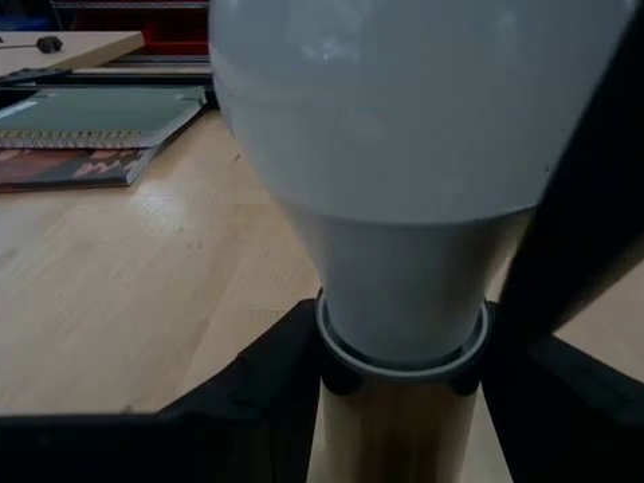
Compute the depth of the spot at (515,26) in camera coordinates. -> About 0.049 m.
Compute the depth of the spot at (91,212) in camera coordinates. -> About 0.296 m.
Compute the depth of the spot at (14,369) in camera coordinates. -> About 0.193 m.
Compute the depth of the spot at (87,399) in camera coordinates. -> About 0.178 m.
Compute the depth of the spot at (28,322) in camera coordinates. -> About 0.215 m.
Compute the depth of the spot at (150,77) in camera coordinates. -> About 0.527 m.
What is the depth value of the spot at (239,70)? -> About 0.062 m.
